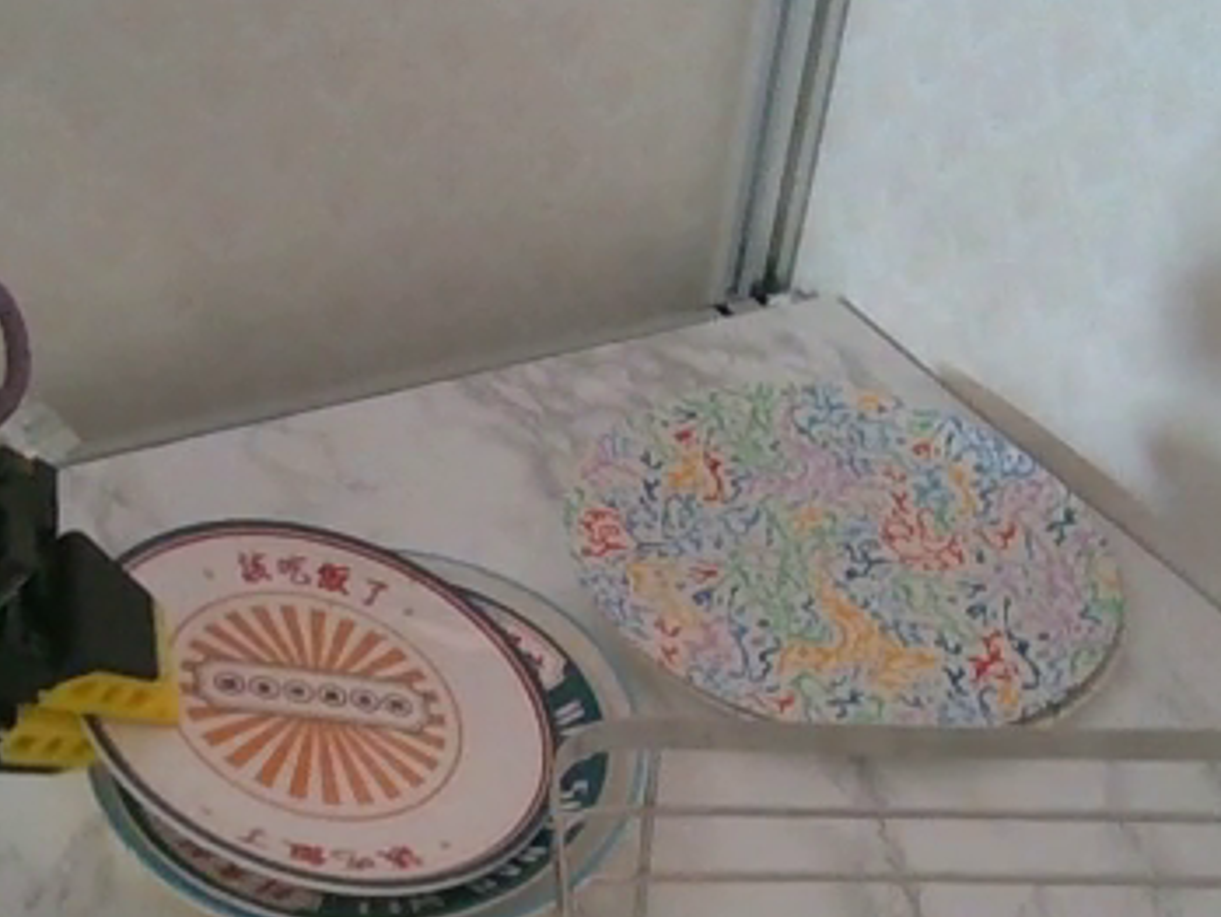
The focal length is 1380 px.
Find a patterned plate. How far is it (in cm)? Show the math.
Position in the image: (851, 558)
Endpoints: (572, 549), (1110, 549)
Size in the image = 1110 - 572 = 538 px
Actual size ≈ 25.1 cm
Depth = focal length * actual size / size in the image = 1380 * 25.1 / 538 = 64.4 cm
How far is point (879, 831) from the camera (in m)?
0.54
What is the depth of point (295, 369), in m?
0.82
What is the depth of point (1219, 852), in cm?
52.8
